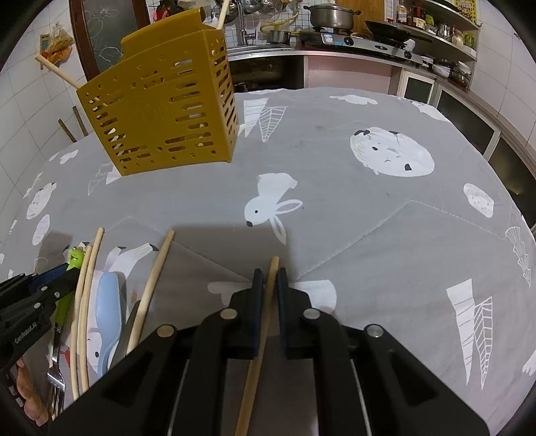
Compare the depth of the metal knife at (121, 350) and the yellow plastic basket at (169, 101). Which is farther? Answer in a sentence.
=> The yellow plastic basket sits farther back.
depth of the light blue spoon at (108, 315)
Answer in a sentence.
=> I'd say 10.1cm.
